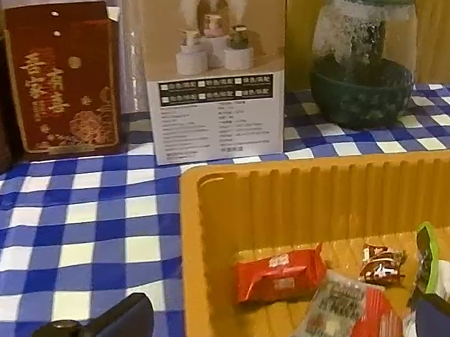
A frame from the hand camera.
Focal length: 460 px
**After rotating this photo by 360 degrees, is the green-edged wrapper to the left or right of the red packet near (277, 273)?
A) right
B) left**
A

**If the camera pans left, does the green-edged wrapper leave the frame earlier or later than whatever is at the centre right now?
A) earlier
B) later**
A

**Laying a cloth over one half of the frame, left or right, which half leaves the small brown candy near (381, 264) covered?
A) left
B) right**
B

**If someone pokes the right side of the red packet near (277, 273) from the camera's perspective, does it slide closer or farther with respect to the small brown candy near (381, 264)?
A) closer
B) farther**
B

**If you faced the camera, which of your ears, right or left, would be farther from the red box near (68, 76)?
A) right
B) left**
B

